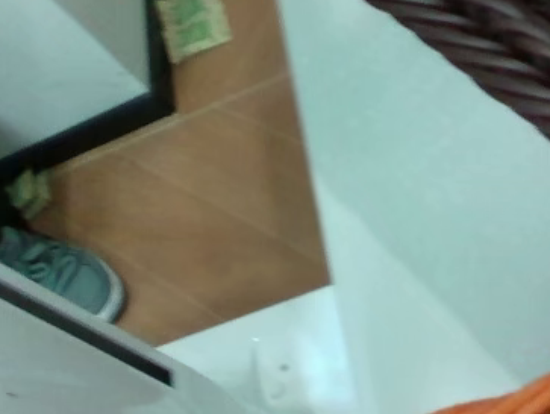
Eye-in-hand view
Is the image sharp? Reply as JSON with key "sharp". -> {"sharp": false}
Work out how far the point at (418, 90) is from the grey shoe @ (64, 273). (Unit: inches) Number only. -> 41.8
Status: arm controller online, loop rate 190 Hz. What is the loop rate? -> The loop rate is 190 Hz.
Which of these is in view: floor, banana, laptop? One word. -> Floor
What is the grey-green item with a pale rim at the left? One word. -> Shoe
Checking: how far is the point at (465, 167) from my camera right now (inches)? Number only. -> 21.3
